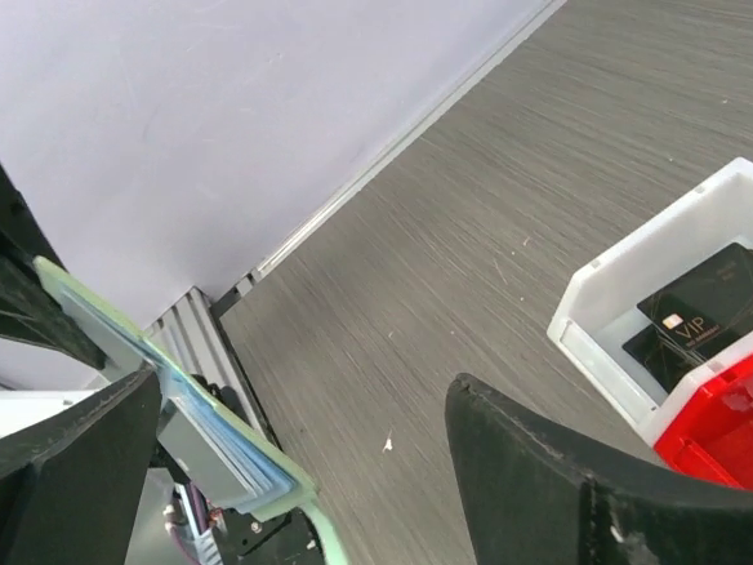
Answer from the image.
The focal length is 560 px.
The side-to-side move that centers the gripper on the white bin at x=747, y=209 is 13 in to the right.
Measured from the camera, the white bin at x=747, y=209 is 16 in away.
